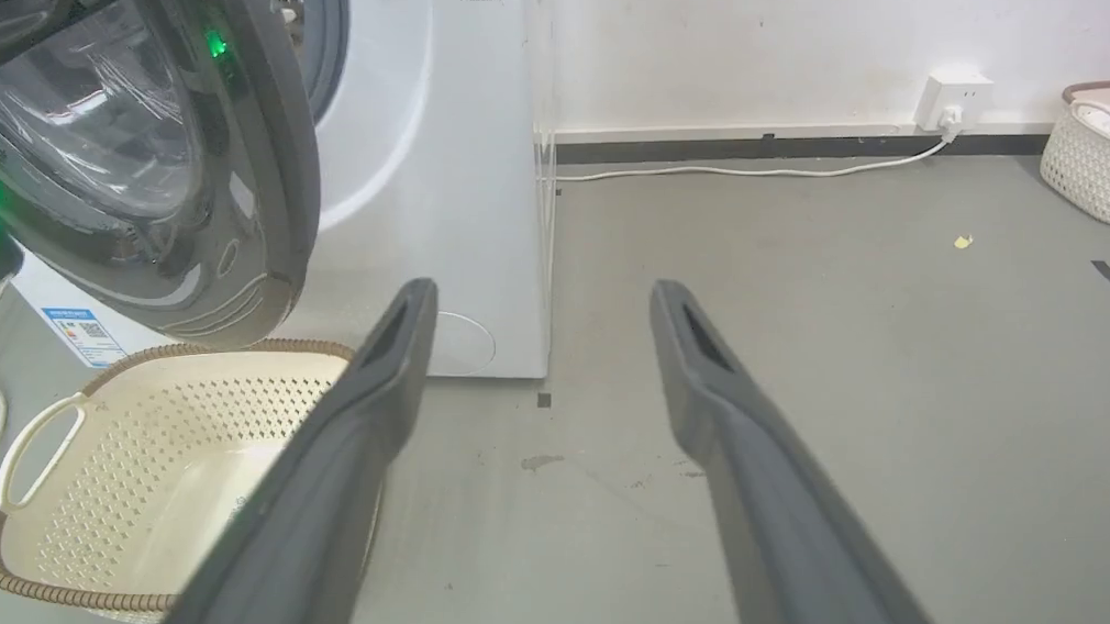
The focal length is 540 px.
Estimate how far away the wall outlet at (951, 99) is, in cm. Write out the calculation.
Actual size ≈ 11.1 cm
Edges: (921, 99), (990, 99)
Size in pixels = 990 - 921 = 69 px
Distance = focal length · actual size / size in pixels = 540 · 11.1 / 69 = 86.9 cm
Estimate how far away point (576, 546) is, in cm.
52.6
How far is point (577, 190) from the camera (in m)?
0.993
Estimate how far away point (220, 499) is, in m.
0.574
